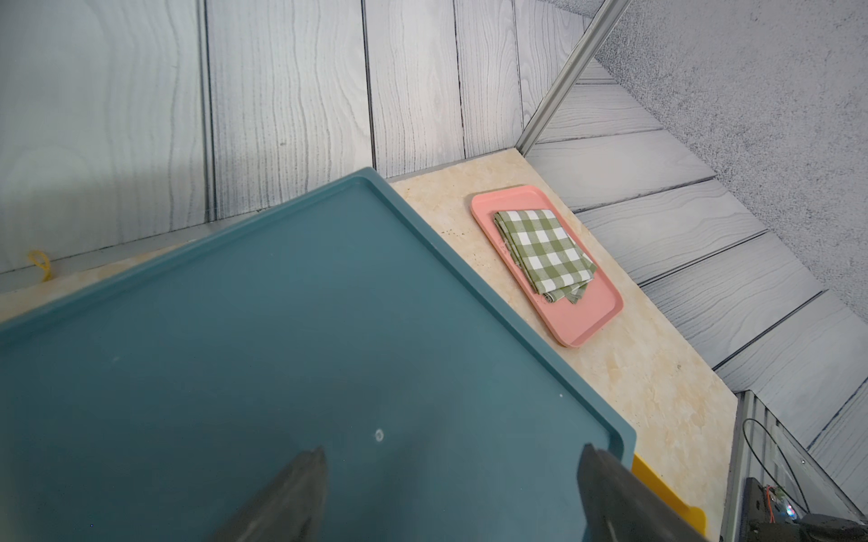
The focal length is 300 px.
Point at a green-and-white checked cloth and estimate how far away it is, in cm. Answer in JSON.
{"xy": [559, 268], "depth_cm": 54.3}
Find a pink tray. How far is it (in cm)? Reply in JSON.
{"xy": [574, 322], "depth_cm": 51.2}
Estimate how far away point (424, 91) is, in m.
0.450
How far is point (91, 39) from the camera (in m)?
0.202
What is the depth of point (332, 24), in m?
0.307
